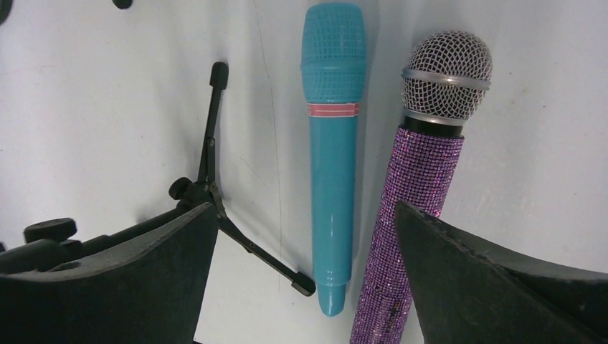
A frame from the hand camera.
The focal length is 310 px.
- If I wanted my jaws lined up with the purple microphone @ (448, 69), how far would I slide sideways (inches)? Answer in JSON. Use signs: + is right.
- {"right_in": 3.0}
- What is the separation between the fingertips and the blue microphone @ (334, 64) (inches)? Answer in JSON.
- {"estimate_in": 3.9}
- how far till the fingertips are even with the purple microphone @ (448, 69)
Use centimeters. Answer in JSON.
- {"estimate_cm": 6.7}
